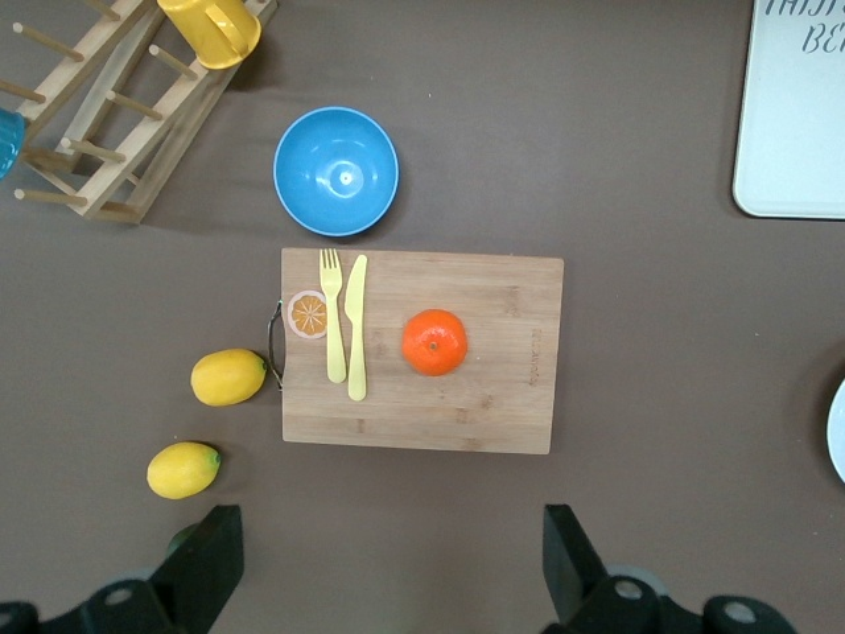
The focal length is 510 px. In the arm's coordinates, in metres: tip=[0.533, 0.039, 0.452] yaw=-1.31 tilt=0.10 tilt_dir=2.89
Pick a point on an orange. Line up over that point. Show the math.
Orange: at (436, 336)
Spot straight below the gripper: (435, 313)
Gap right in the picture ≈ 0.001 m
Gap up in the picture ≈ -0.020 m
Picture right, in the arm's axes = (cos(yaw), sin(yaw)) = (cos(-1.31), sin(-1.31)) = (0.258, -0.966)
Picture up, in the arm's axes = (-sin(yaw), cos(yaw)) = (0.966, 0.258)
Move = gap right * picture right + gap up * picture up = 0.001 * (0.258, -0.966) + (-0.020) * (0.966, 0.258) = (-0.019, -0.006) m
Target = tip + move = (0.533, 0.039) + (-0.019, -0.006) = (0.514, 0.033) m
Distance to move = sqrt((-0.019)^2 + (-0.006)^2) = 0.01992 m
Lined up before the move (within 0.02 m)? 0.01992 < 0.02, so yes
